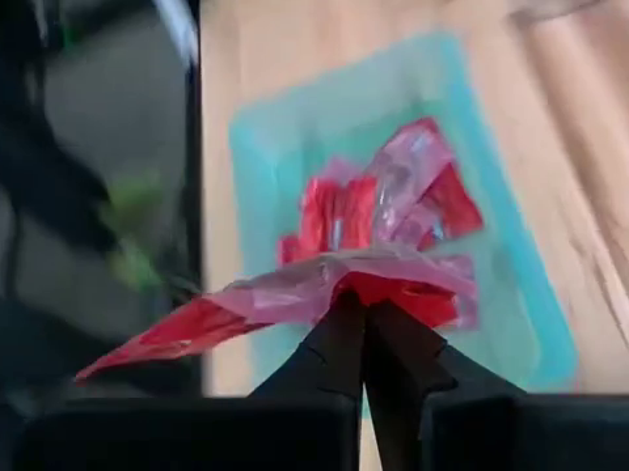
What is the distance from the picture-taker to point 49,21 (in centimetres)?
61.0

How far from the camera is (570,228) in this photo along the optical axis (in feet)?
0.965

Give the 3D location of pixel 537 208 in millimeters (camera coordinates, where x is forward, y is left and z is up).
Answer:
(307, -165, 20)

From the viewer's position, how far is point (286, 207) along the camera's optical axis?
0.391 meters

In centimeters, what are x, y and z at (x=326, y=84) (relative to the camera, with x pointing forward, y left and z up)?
(34.5, -1.0, 12.3)

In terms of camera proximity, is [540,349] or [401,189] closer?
[540,349]

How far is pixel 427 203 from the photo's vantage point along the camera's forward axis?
0.330 m

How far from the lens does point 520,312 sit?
0.289 metres

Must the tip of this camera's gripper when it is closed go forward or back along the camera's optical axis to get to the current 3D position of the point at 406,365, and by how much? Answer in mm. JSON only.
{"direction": "back", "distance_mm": 42}

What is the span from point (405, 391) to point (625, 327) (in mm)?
271

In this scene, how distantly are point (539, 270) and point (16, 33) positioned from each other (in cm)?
71.1

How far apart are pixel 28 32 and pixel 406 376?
0.740m

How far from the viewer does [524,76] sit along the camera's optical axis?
13.64 inches

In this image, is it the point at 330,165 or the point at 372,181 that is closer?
the point at 372,181

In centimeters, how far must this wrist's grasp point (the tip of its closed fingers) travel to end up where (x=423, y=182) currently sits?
24.5

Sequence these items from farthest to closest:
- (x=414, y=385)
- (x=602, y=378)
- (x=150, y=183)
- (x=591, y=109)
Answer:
(x=150, y=183) > (x=591, y=109) > (x=602, y=378) > (x=414, y=385)

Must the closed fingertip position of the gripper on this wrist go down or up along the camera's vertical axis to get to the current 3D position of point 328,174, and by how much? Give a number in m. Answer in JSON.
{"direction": "up", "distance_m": 0.072}

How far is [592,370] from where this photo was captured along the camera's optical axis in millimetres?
261

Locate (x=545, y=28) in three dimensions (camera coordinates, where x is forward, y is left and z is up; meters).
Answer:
(0.354, -0.197, 0.177)

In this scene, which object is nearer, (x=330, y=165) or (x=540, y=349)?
(x=540, y=349)

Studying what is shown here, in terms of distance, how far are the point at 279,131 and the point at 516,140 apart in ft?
0.653

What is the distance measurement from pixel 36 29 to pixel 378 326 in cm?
72.6

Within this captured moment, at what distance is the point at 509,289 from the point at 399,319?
243 mm

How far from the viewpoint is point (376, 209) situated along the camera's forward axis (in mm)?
335

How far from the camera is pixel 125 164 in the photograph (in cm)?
49.5

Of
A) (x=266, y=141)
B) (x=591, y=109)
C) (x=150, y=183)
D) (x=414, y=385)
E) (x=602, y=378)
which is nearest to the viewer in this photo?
(x=414, y=385)

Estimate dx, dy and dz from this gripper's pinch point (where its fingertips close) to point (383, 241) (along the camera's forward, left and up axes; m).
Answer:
(0.219, -0.040, 0.014)
